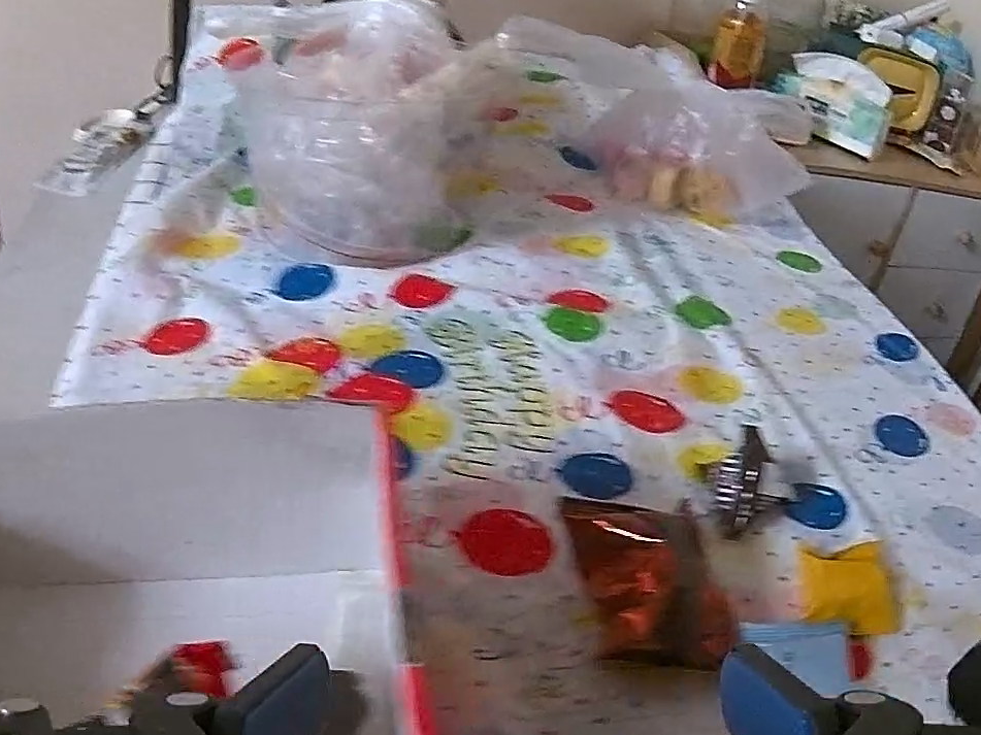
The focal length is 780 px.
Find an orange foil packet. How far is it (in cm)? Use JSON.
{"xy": [644, 599], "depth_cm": 34.0}
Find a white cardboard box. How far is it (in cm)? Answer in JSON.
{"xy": [122, 507], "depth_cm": 31.7}
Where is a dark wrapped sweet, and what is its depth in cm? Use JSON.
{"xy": [747, 488], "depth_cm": 41.9}
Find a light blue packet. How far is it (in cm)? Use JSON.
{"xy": [794, 641], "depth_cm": 35.5}
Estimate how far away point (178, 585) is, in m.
0.353
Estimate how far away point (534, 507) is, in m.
0.426
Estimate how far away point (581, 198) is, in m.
0.720
